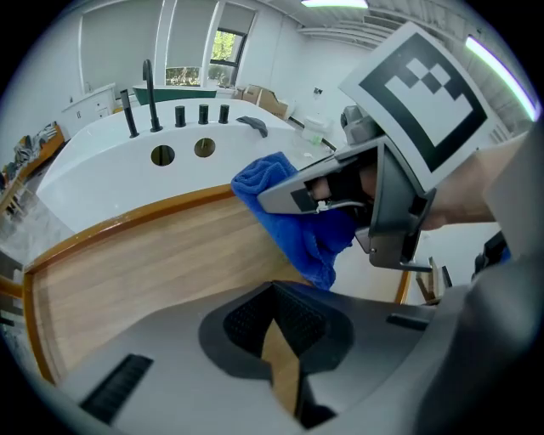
straight-line distance the spot at pixel [318, 156] to the cloth seen at [316, 243] (millimetres):
2347
the spot at pixel [183, 144] distance from the spot at pixel [290, 239] (millimetres):
630
further back: the cloth seen at [316, 243] or the spot at pixel [318, 156]:
spot at pixel [318, 156]
the spot at pixel [290, 239] vs the spot at pixel [178, 142] nearer camera:
spot at pixel [290, 239]
range to the spot at pixel [165, 230] (millimetres):
112
d(the spot at pixel [178, 142], the spot at pixel [244, 129]) (millimetres):
324
farther from viewpoint the spot at pixel [183, 144] vs the spot at pixel [244, 129]:
spot at pixel [244, 129]
the spot at pixel [212, 273] z-depth (millimetres):
109
